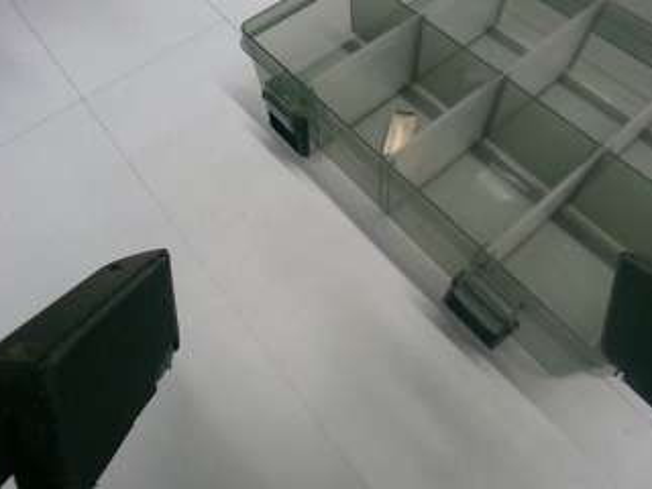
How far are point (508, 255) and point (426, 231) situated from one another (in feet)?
0.14

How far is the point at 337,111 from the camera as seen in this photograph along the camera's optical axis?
0.661 ft

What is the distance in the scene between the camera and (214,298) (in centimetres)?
18.9

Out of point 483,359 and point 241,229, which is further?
point 241,229

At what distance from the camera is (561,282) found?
0.581 ft

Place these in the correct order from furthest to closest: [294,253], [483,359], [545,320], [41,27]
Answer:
[41,27] > [294,253] > [483,359] > [545,320]

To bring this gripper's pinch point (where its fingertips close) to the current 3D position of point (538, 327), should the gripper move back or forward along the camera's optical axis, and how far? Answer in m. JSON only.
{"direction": "forward", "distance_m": 0.025}

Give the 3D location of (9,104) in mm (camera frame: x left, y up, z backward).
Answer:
(172, 76, -247)

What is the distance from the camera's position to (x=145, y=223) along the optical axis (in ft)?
0.68

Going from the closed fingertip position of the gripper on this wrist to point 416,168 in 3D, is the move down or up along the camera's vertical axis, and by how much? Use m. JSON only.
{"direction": "up", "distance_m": 0.038}

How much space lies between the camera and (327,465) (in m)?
0.16

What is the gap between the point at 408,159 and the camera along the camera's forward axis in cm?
16.9

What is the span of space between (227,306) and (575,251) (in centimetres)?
14.8

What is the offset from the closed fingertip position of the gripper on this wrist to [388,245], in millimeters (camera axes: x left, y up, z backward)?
(-13, 6, -79)

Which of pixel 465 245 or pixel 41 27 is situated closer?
pixel 465 245

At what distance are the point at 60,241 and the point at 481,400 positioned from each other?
0.640ft

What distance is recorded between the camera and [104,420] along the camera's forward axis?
0.07 metres

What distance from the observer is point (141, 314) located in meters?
0.08

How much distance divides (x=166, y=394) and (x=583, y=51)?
0.26 m

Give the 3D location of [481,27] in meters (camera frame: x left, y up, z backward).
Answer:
(-0.083, 0.116, -0.231)

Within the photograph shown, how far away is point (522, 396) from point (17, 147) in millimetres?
265

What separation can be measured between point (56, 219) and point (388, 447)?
0.593 feet

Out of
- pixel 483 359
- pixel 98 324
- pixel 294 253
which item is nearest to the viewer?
pixel 98 324

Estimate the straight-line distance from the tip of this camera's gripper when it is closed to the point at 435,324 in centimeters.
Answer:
7.4

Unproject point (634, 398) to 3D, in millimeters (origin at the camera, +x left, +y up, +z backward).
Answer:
(-114, -57, -157)

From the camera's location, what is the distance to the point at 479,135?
200mm

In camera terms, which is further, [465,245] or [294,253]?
[294,253]
